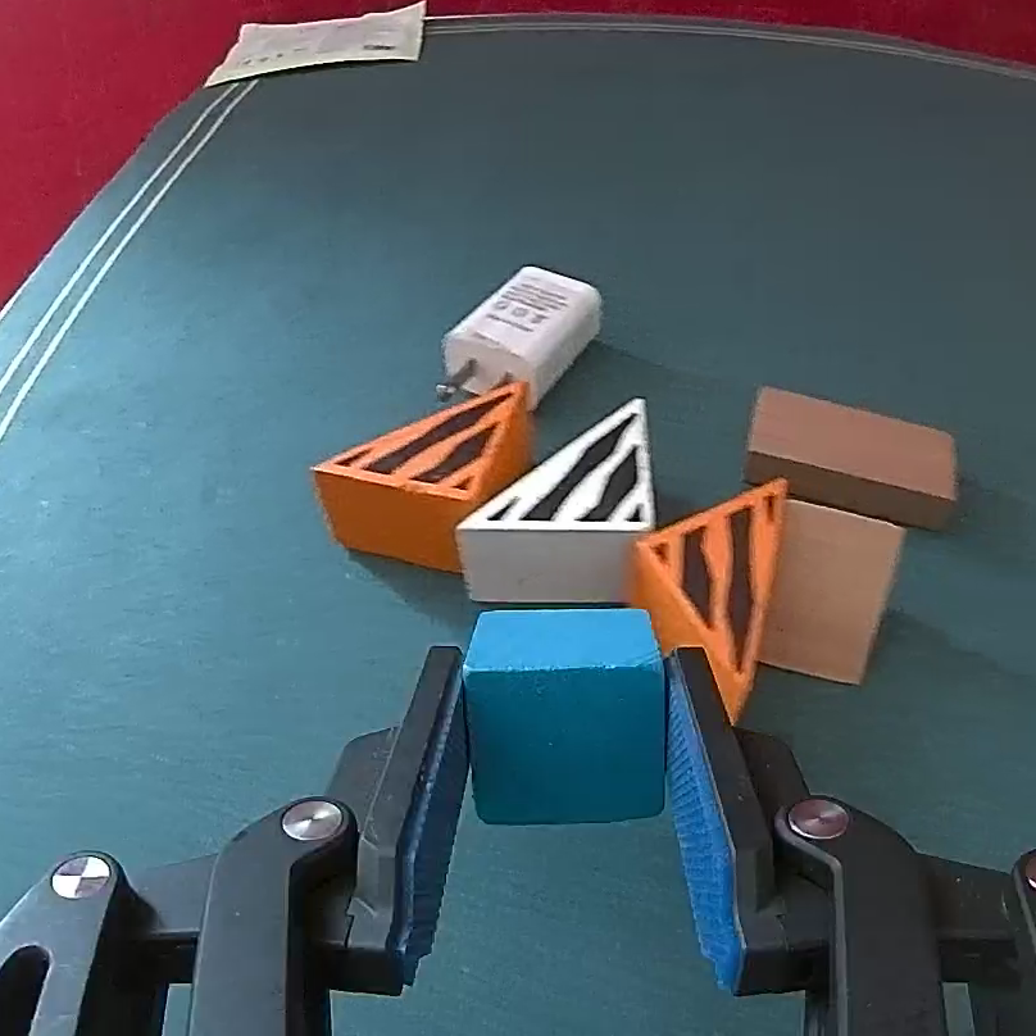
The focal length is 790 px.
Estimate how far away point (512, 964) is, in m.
0.130
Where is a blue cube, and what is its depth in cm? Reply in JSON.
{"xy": [562, 725], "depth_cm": 11.6}
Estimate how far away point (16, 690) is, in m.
0.162
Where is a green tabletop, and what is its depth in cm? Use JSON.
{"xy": [183, 590], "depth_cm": 18.6}
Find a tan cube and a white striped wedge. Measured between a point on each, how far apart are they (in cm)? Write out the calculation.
Tan cube: pixel (832, 596), depth ≈ 17.1 cm
White striped wedge: pixel (562, 519), depth ≈ 16.7 cm
Difference across the image ≈ 6.4 cm
Depth difference = 17.1 - 16.7 = 0.4 cm
Total distance = √(difference across the image² + depth difference²) = √(6.4² + 0.4²) = 6.4 cm
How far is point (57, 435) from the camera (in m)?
0.225
